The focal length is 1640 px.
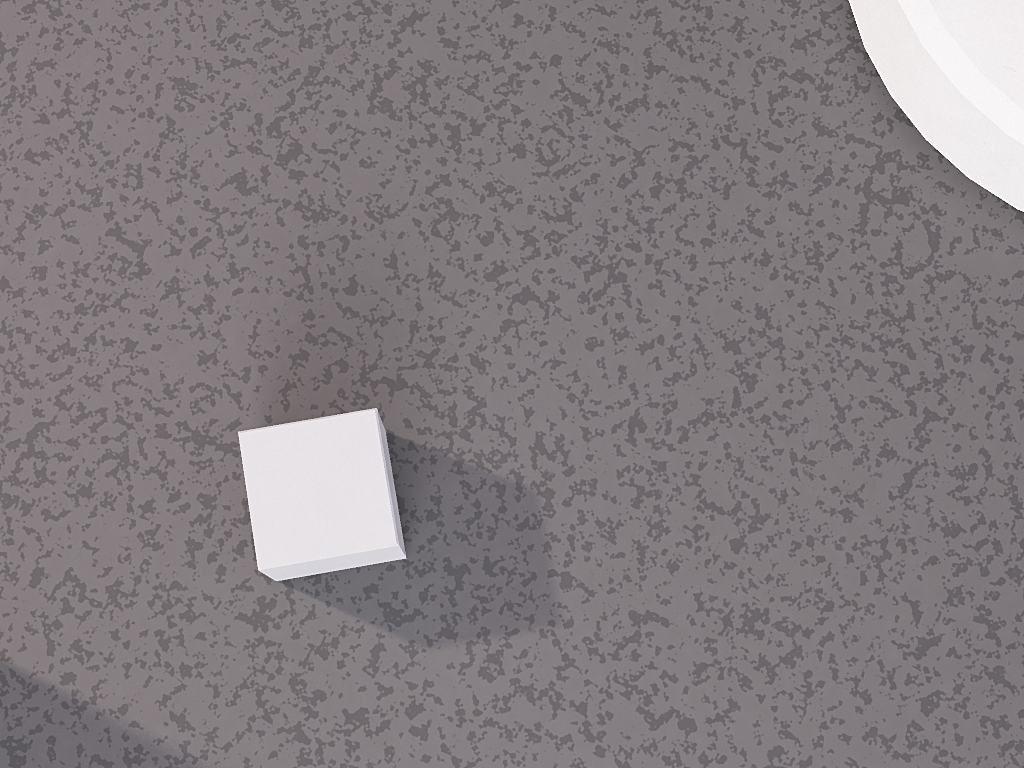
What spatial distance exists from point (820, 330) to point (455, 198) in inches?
3.28

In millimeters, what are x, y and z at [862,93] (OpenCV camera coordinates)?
(77, -64, 361)

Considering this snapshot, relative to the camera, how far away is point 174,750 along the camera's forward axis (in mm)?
331

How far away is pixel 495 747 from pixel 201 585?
6.9cm

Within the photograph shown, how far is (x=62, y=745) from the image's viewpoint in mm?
331

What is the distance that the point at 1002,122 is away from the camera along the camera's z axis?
326 millimetres

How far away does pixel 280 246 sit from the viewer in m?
0.352

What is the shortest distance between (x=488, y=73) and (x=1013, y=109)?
0.111 m

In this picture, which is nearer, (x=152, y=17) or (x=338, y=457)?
(x=338, y=457)

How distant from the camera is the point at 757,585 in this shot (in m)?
0.339

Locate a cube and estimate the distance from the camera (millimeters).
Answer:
(321,495), 314 millimeters

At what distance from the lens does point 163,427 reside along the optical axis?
344mm

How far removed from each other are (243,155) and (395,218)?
36mm

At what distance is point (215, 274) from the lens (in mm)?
351

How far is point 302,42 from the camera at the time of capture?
0.361 meters

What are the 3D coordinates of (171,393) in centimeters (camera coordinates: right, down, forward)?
(-7.2, 0.2, 34.6)
